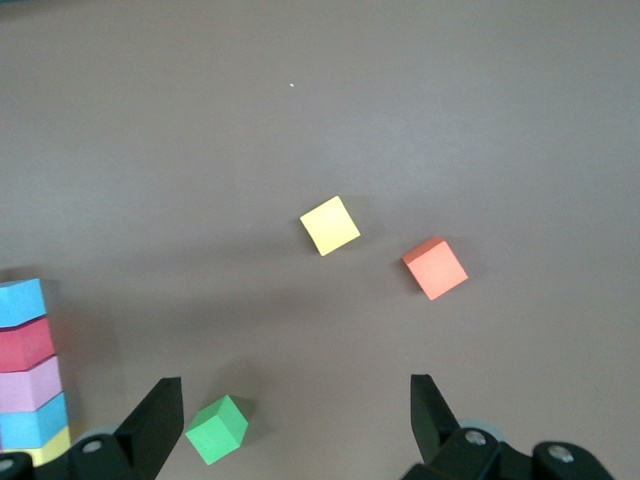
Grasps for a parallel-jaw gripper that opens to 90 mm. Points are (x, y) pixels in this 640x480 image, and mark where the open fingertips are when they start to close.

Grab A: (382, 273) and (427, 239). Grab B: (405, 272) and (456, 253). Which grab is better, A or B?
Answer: B

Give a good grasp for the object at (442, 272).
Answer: [[408, 281], [456, 251]]

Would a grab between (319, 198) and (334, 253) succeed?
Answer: Yes

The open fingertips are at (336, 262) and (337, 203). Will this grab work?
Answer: No

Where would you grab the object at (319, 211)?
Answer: [[307, 238], [354, 210]]

